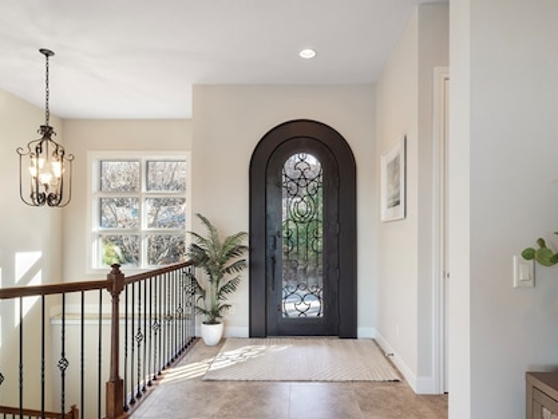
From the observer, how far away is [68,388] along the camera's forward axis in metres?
4.96

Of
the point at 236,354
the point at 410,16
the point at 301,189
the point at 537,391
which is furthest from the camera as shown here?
the point at 301,189

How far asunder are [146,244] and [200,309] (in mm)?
1878

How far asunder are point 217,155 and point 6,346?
129 inches

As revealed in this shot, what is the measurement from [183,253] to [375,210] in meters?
2.85

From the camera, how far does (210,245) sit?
13.0 ft

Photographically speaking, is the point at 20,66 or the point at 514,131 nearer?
the point at 514,131

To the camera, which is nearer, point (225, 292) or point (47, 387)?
point (225, 292)

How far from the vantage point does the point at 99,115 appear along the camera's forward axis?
17.3ft

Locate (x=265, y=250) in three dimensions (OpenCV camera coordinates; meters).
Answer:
(-0.15, 0.49, 4.13)

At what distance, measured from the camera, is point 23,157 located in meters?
4.64

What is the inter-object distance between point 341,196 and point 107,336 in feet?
12.1

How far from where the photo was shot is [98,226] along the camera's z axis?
5.38m

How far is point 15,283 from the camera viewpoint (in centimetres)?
440

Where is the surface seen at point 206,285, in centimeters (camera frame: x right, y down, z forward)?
(-82, 88, 409)

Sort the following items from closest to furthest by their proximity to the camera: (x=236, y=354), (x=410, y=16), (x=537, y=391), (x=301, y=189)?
(x=537, y=391) < (x=410, y=16) < (x=236, y=354) < (x=301, y=189)

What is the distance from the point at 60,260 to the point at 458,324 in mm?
5522

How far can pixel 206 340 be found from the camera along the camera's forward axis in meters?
3.79

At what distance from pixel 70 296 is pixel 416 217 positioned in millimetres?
4981

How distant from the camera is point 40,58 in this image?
3.61 m

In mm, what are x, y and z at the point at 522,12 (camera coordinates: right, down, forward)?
(848, -679, 1306)

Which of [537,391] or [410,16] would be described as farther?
[410,16]

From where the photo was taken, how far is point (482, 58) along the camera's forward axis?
1.30 m
